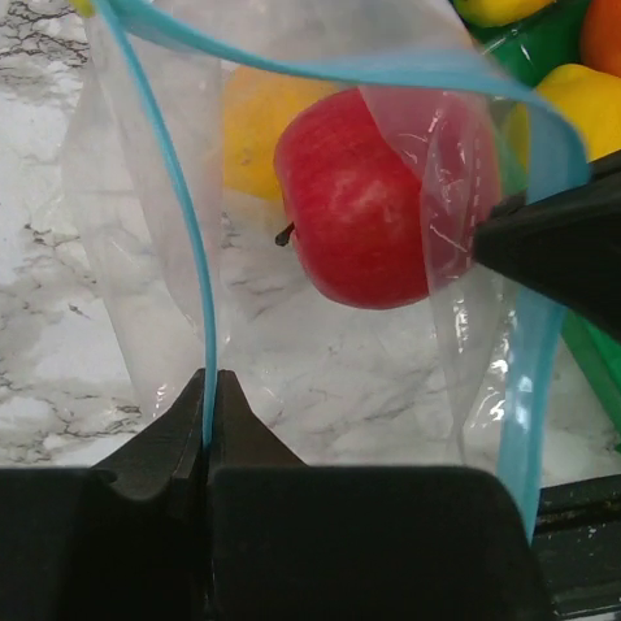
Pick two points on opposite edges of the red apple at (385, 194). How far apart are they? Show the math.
Actual size: about 5.6 cm
Edges: (288, 218), (471, 174)
Apparent size = sqrt((471 - 288)^2 + (218 - 174)^2) = 188 px
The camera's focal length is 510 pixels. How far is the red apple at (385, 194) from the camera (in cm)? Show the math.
Distance from the camera = focal length * actual size / apparent size = 510 * 5.6 / 188 = 15.2 cm
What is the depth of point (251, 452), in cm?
8.4
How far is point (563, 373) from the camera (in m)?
0.30
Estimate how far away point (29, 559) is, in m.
0.03
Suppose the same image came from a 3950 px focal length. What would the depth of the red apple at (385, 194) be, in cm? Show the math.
Distance from the camera = focal length * actual size / apparent size = 3950 * 5.6 / 188 = 117.7 cm
